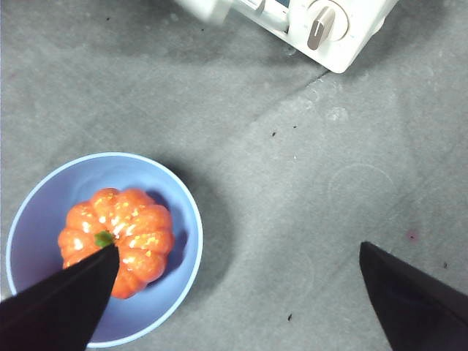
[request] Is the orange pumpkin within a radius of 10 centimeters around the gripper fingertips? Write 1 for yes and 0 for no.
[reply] 0
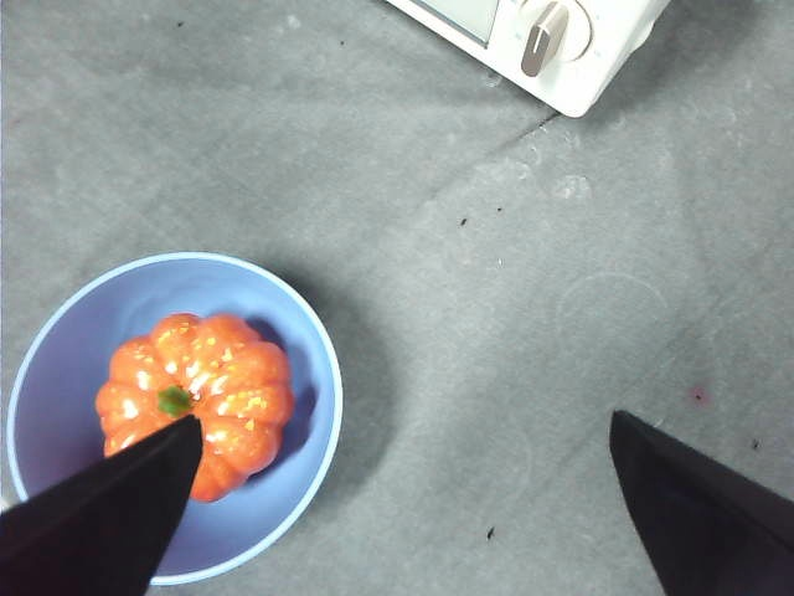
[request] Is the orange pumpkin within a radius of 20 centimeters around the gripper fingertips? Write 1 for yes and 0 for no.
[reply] 1
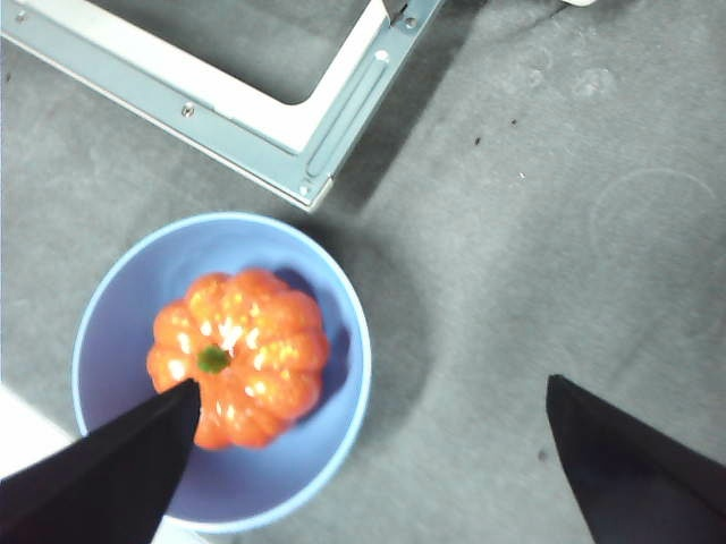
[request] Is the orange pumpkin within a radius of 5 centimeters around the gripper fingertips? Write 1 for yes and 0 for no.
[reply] 0
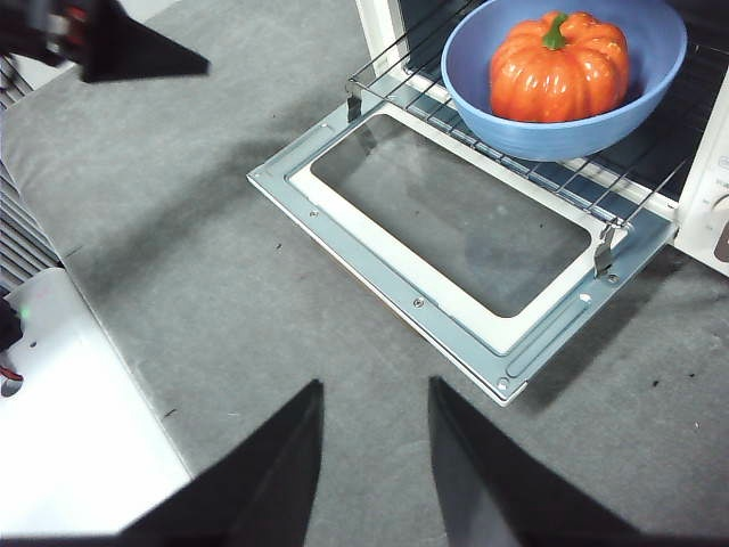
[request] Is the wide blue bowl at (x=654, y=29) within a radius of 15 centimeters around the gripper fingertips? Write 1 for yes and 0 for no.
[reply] 0
